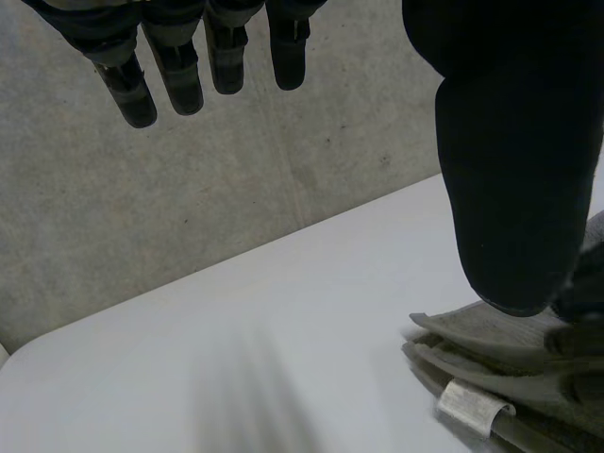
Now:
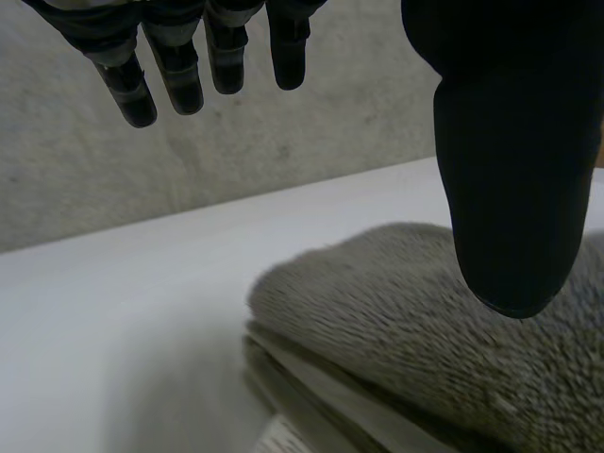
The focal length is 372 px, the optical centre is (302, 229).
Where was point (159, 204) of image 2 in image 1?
[288, 223]
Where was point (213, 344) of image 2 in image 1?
[375, 346]
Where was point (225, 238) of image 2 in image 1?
[352, 250]
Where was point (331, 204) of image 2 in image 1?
[436, 206]
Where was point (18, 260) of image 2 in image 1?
[198, 282]
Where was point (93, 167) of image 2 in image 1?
[238, 202]
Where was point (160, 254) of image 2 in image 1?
[305, 270]
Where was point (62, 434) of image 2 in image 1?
[296, 414]
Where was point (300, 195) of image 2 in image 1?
[405, 200]
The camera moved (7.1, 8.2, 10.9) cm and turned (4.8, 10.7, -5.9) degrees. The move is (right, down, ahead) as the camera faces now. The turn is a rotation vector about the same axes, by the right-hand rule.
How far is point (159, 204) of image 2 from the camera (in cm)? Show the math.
Same point in image 1: (288, 223)
Lens distortion: small
With the camera's turn undone = (288, 223) rotated by (-4.8, -10.7, 5.9) degrees = (216, 249)
Shift in x = 216 - 159 = 57 px
Pixels from centre = 216 - 302 = -86 px
Depth = (focal length * move right - pixels from centre * move ahead) / shift = (372 * 7.1 - (-86) * 10.9) / 57 = (2641.2 - (-937.4)) / 57 = 3578.6 / 57 = 62.8 cm
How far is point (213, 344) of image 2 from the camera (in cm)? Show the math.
Same point in image 1: (375, 346)
Lens distortion: small
With the camera's turn undone = (375, 346) rotated by (-4.8, -10.7, 5.9) degrees = (292, 383)
Shift in x = 292 - 213 = 79 px
Pixels from centre = 292 - 302 = -10 px
Depth = (focal length * move right - pixels from centre * move ahead) / shift = (372 * 7.1 - (-10) * 10.9) / 79 = (2641.2 - (-109)) / 79 = 2750.2 / 79 = 34.8 cm
